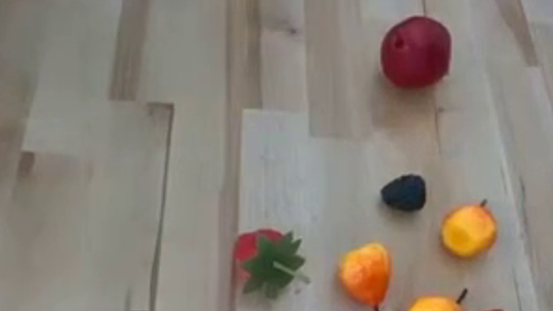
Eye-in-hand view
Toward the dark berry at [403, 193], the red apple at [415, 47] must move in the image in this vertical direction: down.
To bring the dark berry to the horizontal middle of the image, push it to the left.
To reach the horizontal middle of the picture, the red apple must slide left.
